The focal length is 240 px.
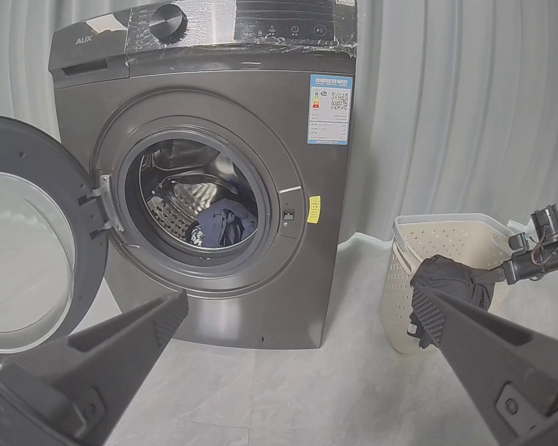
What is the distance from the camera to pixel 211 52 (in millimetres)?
294

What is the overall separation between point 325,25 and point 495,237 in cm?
80.0

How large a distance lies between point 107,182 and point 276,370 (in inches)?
24.87

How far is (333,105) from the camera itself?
13.09 inches

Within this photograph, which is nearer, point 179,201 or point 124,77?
point 124,77

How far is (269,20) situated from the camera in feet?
0.871

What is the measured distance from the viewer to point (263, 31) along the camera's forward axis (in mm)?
272

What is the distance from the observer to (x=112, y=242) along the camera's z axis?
0.511 meters

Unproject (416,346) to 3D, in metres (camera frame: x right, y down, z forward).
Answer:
(0.379, 0.372, 0.602)

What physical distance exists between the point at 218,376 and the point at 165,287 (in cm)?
29.2

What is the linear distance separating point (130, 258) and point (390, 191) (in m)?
1.006

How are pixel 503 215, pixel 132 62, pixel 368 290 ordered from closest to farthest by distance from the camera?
pixel 132 62 → pixel 368 290 → pixel 503 215

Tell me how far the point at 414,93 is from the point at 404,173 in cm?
34.5

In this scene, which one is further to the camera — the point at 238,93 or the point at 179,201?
the point at 179,201

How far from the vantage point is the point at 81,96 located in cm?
33.7

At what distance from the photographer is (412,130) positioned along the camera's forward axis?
839 millimetres

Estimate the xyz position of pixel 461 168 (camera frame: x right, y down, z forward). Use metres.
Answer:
(0.872, -0.224, 0.936)

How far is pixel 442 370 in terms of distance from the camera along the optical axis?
22.57 inches

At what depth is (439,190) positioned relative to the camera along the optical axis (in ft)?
3.302

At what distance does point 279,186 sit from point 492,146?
1.169m

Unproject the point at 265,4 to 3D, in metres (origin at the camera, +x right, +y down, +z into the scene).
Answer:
(-0.025, -0.315, 0.256)

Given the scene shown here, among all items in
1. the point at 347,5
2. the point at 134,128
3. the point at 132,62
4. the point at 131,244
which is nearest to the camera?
the point at 347,5

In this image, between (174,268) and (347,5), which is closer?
(347,5)
